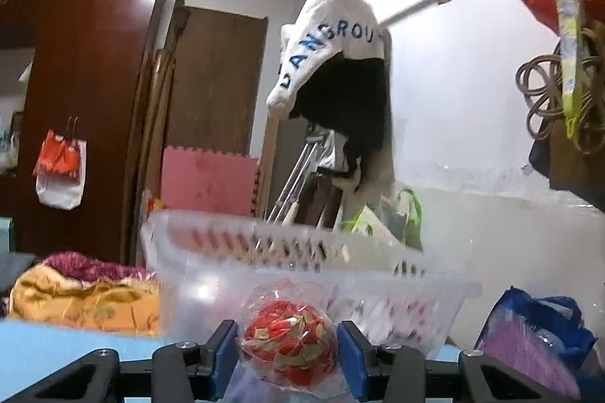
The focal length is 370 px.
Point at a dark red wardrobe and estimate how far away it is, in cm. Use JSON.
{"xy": [86, 100], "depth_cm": 193.7}
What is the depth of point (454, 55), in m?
0.997
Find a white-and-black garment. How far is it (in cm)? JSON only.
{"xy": [336, 74], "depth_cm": 127.7}
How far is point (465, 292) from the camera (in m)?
0.279
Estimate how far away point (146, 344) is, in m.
0.329
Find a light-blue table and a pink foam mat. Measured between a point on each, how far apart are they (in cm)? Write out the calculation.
Light-blue table: pixel (36, 354), depth ≈ 25.7 cm
Pink foam mat: pixel (207, 179), depth ≈ 268.3 cm
Gap in the image plane ≈ 69.0 cm
Depth gap = 268.3 - 25.7 = 242.6 cm
Total distance = √(gap in the image plane² + depth gap²) = √(69.0² + 242.6²) = 252.2 cm
